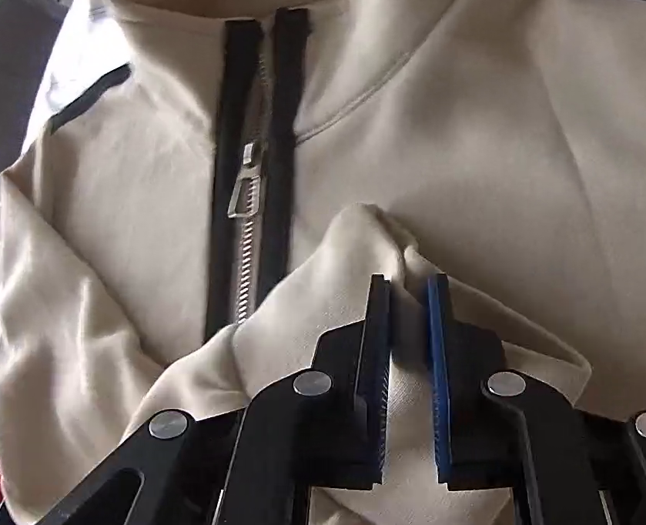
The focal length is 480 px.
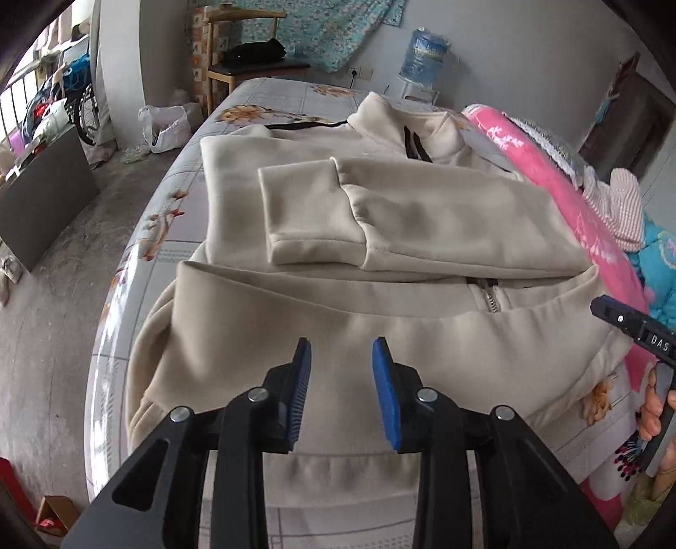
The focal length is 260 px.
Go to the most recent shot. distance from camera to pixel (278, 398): 7.8 centimetres.
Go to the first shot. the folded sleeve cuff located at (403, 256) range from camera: 13.0 centimetres.
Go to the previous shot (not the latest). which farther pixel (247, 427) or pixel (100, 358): Pixel (100, 358).
